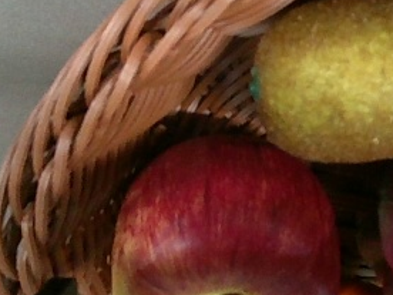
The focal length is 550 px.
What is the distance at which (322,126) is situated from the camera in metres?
0.13

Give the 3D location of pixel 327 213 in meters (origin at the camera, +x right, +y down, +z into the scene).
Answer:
(0.039, 0.019, 0.159)

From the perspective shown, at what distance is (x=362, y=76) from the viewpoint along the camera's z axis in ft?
0.41

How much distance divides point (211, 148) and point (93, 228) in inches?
1.85

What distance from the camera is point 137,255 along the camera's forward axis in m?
0.15

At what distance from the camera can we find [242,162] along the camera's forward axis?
0.16 meters

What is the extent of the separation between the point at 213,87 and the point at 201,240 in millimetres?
59

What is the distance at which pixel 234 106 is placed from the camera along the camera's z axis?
0.619 ft

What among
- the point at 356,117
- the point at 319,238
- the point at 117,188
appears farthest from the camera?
the point at 117,188

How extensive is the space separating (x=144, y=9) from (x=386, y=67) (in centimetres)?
5.7

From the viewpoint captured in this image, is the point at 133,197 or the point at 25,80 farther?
the point at 25,80

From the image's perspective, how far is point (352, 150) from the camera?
0.448 ft

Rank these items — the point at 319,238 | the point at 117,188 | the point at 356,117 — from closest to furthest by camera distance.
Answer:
the point at 356,117 → the point at 319,238 → the point at 117,188

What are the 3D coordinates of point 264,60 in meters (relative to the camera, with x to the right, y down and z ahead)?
(0.017, -0.022, 0.140)

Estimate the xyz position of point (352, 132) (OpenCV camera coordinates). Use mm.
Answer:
(38, -4, 132)

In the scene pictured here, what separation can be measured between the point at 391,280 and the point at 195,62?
9.1 cm

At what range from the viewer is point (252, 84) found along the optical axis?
14.8 cm

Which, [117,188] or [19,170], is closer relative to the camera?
[19,170]

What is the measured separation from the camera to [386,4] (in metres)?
0.13

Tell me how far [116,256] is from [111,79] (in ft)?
0.18

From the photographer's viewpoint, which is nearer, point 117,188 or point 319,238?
point 319,238

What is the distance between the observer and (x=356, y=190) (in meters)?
0.20
